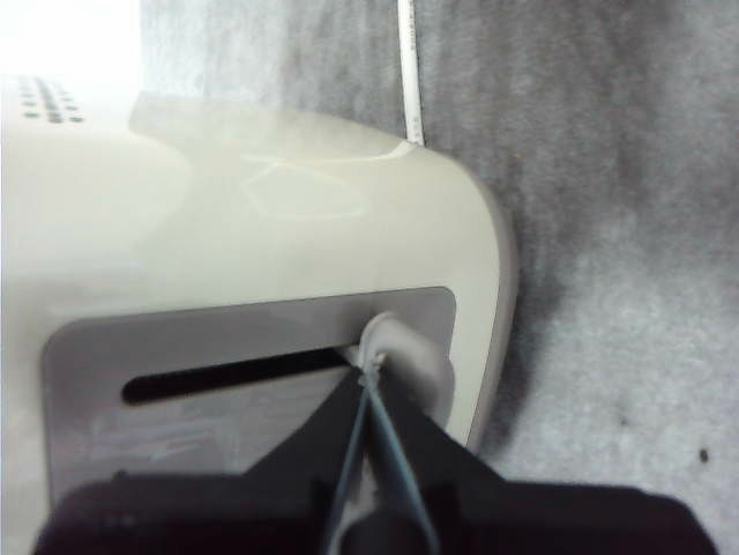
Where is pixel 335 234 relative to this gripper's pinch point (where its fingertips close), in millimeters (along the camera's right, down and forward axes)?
(-11, -37, 1)

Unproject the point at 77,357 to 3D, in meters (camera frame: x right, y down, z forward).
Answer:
(-0.059, 0.016, 0.103)

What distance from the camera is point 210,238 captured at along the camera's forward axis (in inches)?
4.62

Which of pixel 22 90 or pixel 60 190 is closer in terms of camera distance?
pixel 60 190

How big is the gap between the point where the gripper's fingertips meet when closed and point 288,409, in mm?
25

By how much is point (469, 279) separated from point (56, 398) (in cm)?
11.0

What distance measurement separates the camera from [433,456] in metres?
0.087

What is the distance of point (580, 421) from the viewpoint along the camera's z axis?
6.57 inches

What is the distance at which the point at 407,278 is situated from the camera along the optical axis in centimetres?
14.5

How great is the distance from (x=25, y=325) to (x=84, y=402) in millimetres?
19

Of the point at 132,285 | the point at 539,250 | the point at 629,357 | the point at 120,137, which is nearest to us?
the point at 132,285

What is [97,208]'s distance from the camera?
109mm

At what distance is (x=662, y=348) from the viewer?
14.4cm

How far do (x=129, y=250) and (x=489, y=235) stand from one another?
4.09 inches

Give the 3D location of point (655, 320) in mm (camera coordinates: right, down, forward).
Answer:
(76, 12, 145)

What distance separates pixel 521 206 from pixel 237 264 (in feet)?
0.336

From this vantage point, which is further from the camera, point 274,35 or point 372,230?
point 274,35

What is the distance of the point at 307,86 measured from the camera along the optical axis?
28.5 cm

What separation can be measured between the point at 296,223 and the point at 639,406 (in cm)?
11.0

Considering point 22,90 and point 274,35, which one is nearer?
point 22,90

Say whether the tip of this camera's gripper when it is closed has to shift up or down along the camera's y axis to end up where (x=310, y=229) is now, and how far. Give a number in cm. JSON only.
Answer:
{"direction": "up", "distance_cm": 3.8}

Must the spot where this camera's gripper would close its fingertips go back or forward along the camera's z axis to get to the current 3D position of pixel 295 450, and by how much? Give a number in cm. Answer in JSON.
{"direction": "back", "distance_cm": 4.7}

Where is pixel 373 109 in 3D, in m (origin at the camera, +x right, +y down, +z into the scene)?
(-0.002, -0.076, 0.238)

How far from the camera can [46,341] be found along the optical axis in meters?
0.099

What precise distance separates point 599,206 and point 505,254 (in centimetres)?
3.2

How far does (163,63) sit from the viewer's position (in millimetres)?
524

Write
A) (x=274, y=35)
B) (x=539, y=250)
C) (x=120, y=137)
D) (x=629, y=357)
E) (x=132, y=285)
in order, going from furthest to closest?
(x=274, y=35), (x=539, y=250), (x=629, y=357), (x=120, y=137), (x=132, y=285)
